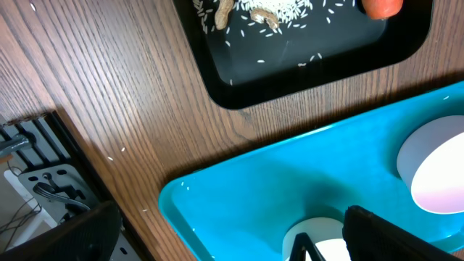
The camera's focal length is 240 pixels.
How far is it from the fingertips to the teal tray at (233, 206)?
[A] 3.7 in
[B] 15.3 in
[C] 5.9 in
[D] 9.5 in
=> [D] 9.5 in
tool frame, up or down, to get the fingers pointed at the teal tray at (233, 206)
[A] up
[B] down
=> [B] down
